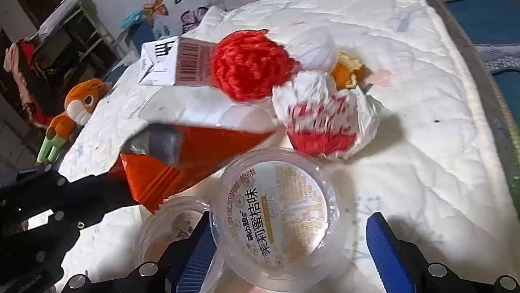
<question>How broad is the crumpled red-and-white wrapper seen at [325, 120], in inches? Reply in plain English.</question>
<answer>The breadth of the crumpled red-and-white wrapper seen at [325, 120] is about 2.0 inches.</answer>
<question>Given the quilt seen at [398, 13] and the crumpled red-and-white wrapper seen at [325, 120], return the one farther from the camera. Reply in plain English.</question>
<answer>Between the quilt seen at [398, 13] and the crumpled red-and-white wrapper seen at [325, 120], the more distant from the lens is the quilt.</answer>
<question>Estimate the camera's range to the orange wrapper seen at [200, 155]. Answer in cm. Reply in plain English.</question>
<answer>In this image, the depth of the orange wrapper seen at [200, 155] is roughly 12.4 centimetres.</answer>
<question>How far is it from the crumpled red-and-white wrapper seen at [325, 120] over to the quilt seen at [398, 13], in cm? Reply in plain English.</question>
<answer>The segment joining the crumpled red-and-white wrapper seen at [325, 120] and the quilt seen at [398, 13] has a length of 21.2 centimetres.</answer>
